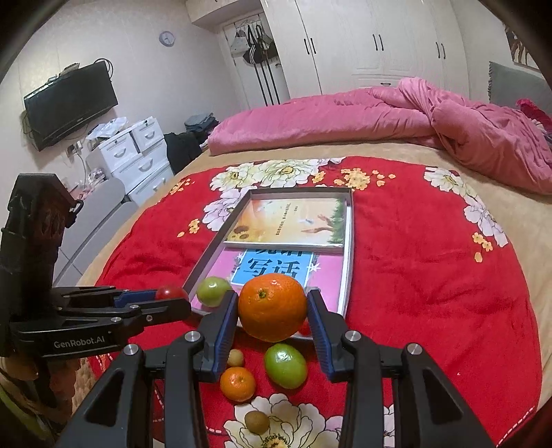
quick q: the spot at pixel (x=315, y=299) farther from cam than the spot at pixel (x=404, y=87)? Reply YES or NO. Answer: NO
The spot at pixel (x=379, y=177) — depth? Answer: 418 mm
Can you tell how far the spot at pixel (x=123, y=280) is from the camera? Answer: 373 mm
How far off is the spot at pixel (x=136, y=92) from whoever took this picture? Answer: 1320 mm
